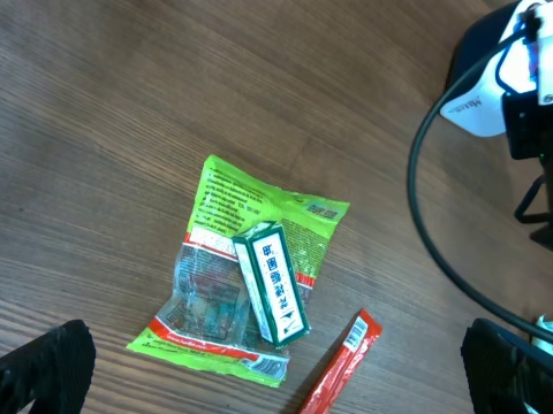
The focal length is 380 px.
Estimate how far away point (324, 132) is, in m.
0.366
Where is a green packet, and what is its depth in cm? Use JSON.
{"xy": [202, 335], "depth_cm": 28.2}
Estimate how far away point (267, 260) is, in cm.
28.7
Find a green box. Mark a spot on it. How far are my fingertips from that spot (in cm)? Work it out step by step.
Where the fingertips would meet: pixel (276, 340), depth ~ 9.5 cm
Green box: pixel (260, 245), depth ~ 28.4 cm
Forward = object depth - fingertip depth = 28.4 - 9.5 = 18.9 cm
Right of the fingertips ~ -1.4 cm
Down from the fingertips ~ -0.5 cm
Total distance = sqrt(forward**2 + right**2 + down**2) = sqrt(18.9**2 + (-1.4)**2 + (-0.5)**2) = 19.0 cm
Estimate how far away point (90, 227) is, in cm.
27.9
